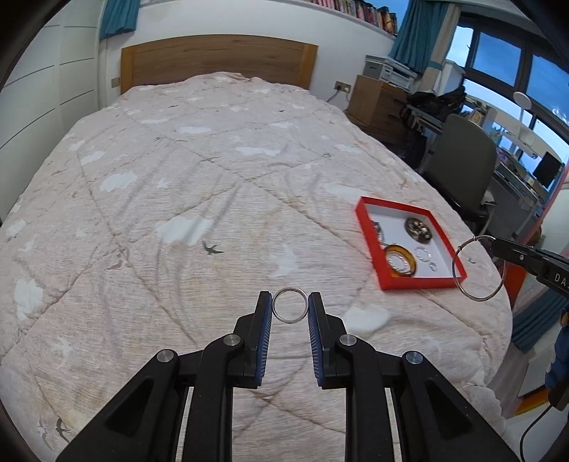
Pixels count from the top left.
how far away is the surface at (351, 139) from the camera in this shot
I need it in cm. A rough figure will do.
Estimated at 83 cm.
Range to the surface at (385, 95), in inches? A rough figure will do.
That's 53 in.
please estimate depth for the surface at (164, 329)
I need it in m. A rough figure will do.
Around 0.22 m.
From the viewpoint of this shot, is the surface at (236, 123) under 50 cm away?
No
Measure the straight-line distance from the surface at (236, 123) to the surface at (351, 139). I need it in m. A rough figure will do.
Around 0.47 m.
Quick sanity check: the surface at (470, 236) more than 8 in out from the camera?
Yes
